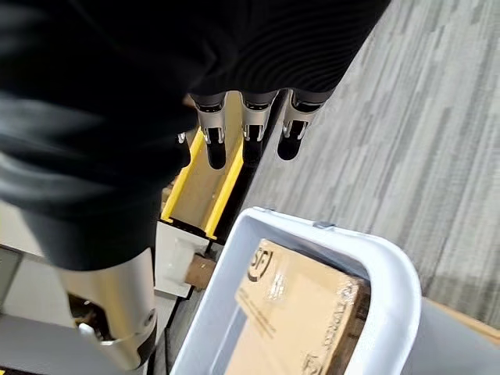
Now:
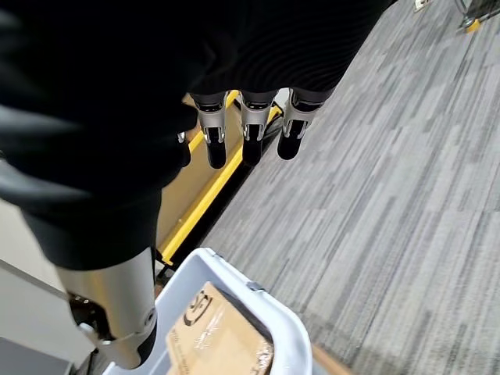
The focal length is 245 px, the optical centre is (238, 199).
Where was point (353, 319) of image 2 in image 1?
[421, 249]
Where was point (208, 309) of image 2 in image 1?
[271, 263]
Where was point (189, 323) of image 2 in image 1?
[255, 279]
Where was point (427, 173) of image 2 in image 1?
[484, 71]
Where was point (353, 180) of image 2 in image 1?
[394, 103]
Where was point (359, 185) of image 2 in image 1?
[403, 107]
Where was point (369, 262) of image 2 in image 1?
[429, 187]
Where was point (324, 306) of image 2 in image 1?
hidden
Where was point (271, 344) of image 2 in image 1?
[354, 276]
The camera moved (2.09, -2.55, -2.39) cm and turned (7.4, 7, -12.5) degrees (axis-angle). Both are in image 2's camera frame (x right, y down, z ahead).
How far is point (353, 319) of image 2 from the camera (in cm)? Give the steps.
Same point in image 1: (421, 249)
Lens distortion: small
Corrected for the turn = (421, 249) rotated by (-7.4, -7, 12.5) degrees = (367, 312)
Shift in x = 367 - 353 = 14 px
Pixels from centre = 367 - 238 = 129 px
Depth = (focal length × move right - pixels from centre × move ahead) / shift = (245 × 2.09 - 129 × (-2.39)) / 14 = (512.05 - (-308.31)) / 14 = 820.36 / 14 = 58.6 cm
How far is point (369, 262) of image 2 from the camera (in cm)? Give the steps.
Same point in image 1: (429, 187)
Lens distortion: small
Corrected for the turn = (429, 187) rotated by (-7.4, -7, 12.5) degrees = (382, 254)
Shift in x = 382 - 369 = 13 px
Pixels from centre = 382 - 238 = 144 px
Depth = (focal length × move right - pixels from centre × move ahead) / shift = (245 × 2.09 - 144 × (-2.39)) / 13 = (512.05 - (-344.16)) / 13 = 856.21 / 13 = 65.9 cm
